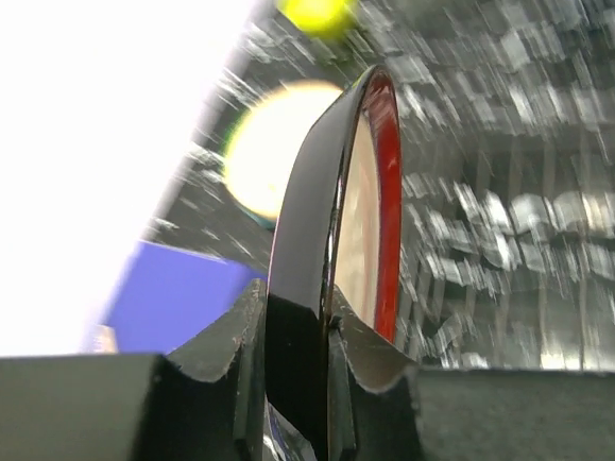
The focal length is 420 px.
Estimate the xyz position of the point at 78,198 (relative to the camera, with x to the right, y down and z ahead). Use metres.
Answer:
(-0.321, -0.045, 0.573)

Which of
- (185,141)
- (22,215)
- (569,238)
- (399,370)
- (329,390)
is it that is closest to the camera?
(399,370)

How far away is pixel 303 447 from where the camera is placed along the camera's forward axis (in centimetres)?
10.8

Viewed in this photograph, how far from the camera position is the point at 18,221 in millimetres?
516

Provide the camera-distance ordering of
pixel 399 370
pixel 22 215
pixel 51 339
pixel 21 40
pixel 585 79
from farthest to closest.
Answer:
1. pixel 51 339
2. pixel 22 215
3. pixel 21 40
4. pixel 585 79
5. pixel 399 370

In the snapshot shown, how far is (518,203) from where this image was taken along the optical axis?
1.416ft

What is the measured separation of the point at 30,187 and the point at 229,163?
0.258 m

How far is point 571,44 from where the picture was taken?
478mm

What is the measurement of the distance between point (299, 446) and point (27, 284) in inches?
22.28

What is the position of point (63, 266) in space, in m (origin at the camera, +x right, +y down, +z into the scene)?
(-0.343, 0.050, 0.573)

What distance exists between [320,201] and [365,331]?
0.130ft

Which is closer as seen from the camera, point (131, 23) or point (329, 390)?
point (329, 390)

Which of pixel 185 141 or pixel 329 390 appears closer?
pixel 329 390

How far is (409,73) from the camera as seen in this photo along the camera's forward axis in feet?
1.862

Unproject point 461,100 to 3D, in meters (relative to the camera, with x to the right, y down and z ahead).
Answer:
(0.190, -0.160, 0.513)

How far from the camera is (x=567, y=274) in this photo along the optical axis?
15.17 inches

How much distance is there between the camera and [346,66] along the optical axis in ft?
2.057

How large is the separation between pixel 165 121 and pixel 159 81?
6.1 centimetres

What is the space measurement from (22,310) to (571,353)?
636mm

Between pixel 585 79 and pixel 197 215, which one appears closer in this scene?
pixel 585 79

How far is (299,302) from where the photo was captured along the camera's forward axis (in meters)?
0.114

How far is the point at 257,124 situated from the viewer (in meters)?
0.612

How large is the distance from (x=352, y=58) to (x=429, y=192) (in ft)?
0.889
